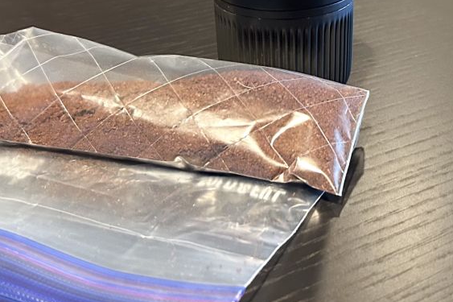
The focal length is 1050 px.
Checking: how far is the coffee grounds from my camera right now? Maybe 41.2 centimeters.
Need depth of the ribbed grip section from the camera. That's 46.1 centimeters.
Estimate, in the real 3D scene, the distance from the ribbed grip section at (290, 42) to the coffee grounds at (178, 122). Just about 7.2 centimeters.
